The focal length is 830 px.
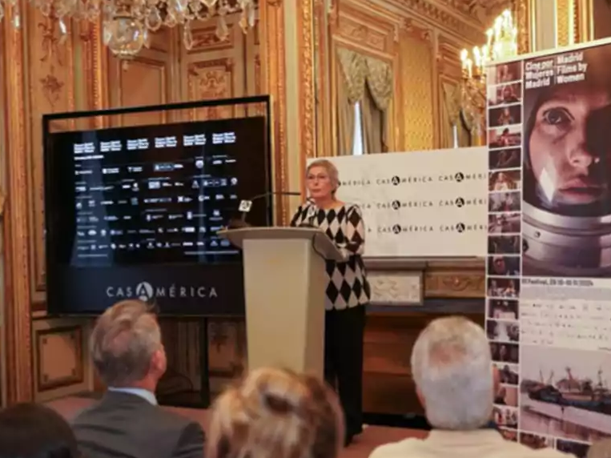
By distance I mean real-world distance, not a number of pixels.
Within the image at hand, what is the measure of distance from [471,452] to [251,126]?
3.84m

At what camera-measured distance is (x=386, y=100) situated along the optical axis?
549 cm

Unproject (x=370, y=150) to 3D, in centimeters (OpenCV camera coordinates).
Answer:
(43, -52, 549)

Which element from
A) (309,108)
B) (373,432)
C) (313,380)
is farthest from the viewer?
(309,108)

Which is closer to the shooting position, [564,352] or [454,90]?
[564,352]

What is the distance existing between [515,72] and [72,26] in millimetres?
3752

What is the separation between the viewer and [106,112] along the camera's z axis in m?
5.57

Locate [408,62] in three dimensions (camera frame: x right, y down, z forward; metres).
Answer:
(0.67, -1.09, 5.43)

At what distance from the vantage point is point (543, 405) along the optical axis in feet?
11.5

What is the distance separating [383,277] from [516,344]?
1.58 metres

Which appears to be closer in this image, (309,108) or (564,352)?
(564,352)

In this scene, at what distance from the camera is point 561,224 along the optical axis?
345cm

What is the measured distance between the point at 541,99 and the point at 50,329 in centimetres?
391

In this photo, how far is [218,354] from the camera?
20.1ft

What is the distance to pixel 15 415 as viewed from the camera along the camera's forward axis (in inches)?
52.9

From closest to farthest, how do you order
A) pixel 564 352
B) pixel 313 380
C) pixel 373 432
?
pixel 313 380, pixel 564 352, pixel 373 432

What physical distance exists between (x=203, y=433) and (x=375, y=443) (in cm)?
241

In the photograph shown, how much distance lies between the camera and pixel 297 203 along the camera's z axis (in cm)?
553

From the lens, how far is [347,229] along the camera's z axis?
4.08 m

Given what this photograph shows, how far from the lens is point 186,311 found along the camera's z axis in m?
5.44

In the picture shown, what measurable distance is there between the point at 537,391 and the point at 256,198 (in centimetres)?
217

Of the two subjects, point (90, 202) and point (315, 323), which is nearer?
point (315, 323)

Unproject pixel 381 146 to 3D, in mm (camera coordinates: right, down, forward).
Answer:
(499, -543, 5457)
